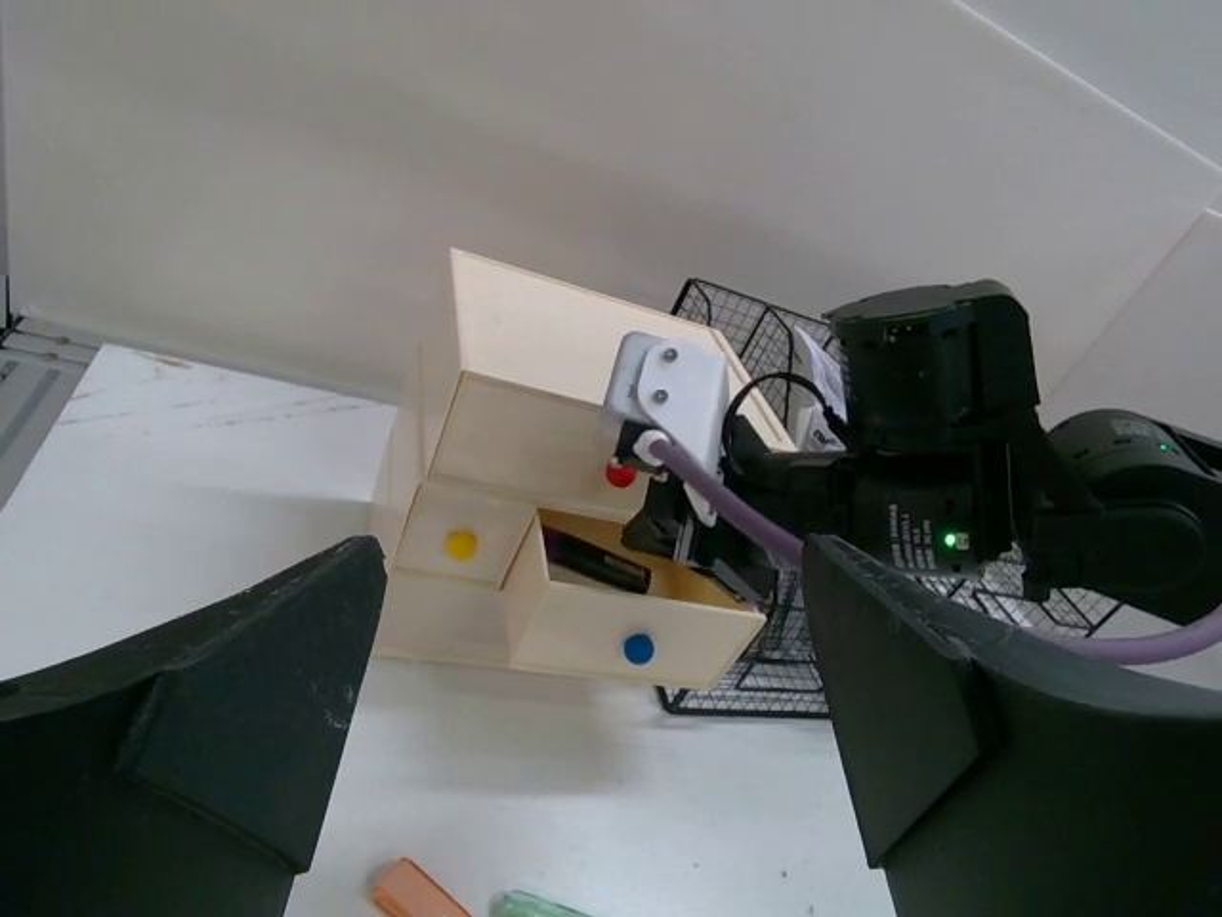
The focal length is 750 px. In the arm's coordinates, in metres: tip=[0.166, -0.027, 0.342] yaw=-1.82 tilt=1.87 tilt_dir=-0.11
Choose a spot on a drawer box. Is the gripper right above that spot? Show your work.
Drawer box: pixel (569, 629)
Spot straight below the gripper: below the image
Offset right in the image ~ 0.068 m
Offset up in the image ~ 0.209 m
Image right, in the arm's axes = (cos(yaw), sin(yaw)) = (cos(-1.82), sin(-1.82)) = (-0.247, -0.969)
Image up, in the arm's axes = (-sin(yaw), cos(yaw)) = (0.969, -0.247)
Move = offset right * image right + offset up * image up = 0.068 * (-0.247, -0.969) + 0.209 * (0.969, -0.247) = (0.186, -0.118) m
Goal = tip + move = (0.166, -0.027) + (0.186, -0.118) = (0.352, -0.145) m
Length of the move = sqrt(0.186**2 + (-0.118)**2) = 0.220 m
Lined up (within 0.02 m)? 0.220 >= 0.02, so no
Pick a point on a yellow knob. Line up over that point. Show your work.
Yellow knob: pixel (461, 543)
Spot straight below the gripper: below the image
Offset right in the image ~ -0.008 m
Offset up in the image ~ 0.255 m
Image right, in the arm's axes = (cos(yaw), sin(yaw)) = (cos(-1.82), sin(-1.82)) = (-0.247, -0.969)
Image up, in the arm's axes = (-sin(yaw), cos(yaw)) = (0.969, -0.247)
Move = offset right * image right + offset up * image up = -0.008 * (-0.247, -0.969) + 0.255 * (0.969, -0.247) = (0.249, -0.055) m
Goal = tip + move = (0.166, -0.027) + (0.249, -0.055) = (0.415, -0.082) m
Length of the move = sqrt(0.249**2 + (-0.055)**2) = 0.255 m
Lined up to begin with (within 0.02 m)? 0.255 >= 0.02, so no
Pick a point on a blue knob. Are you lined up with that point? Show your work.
Blue knob: pixel (638, 648)
Spot straight below the gripper: below the image
Offset right in the image ~ 0.113 m
Offset up in the image ~ 0.213 m
Image right, in the arm's axes = (cos(yaw), sin(yaw)) = (cos(-1.82), sin(-1.82)) = (-0.247, -0.969)
Image up, in the arm's axes = (-sin(yaw), cos(yaw)) = (0.969, -0.247)
Move = offset right * image right + offset up * image up = 0.113 * (-0.247, -0.969) + 0.213 * (0.969, -0.247) = (0.178, -0.162) m
Goal = tip + move = (0.166, -0.027) + (0.178, -0.162) = (0.344, -0.189) m
Length of the move = sqrt(0.178**2 + (-0.162)**2) = 0.241 m
Lined up (within 0.02 m)? 0.241 >= 0.02, so no
